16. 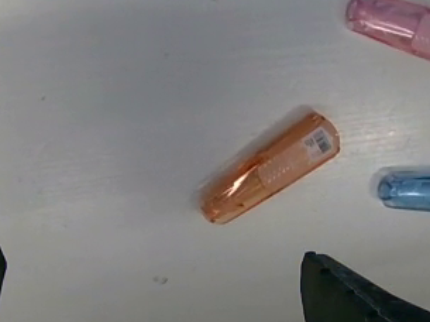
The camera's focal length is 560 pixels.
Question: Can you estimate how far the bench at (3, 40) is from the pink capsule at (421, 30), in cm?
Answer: 21.1 cm.

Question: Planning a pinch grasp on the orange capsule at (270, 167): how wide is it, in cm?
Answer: 2.8 cm.

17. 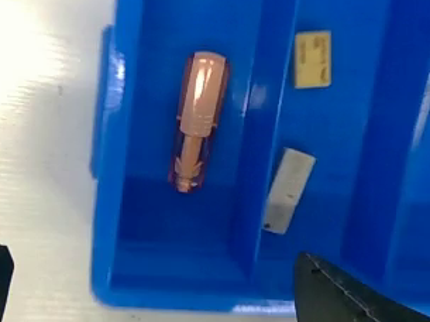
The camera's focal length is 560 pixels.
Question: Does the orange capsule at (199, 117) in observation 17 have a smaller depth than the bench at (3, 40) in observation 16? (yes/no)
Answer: No.

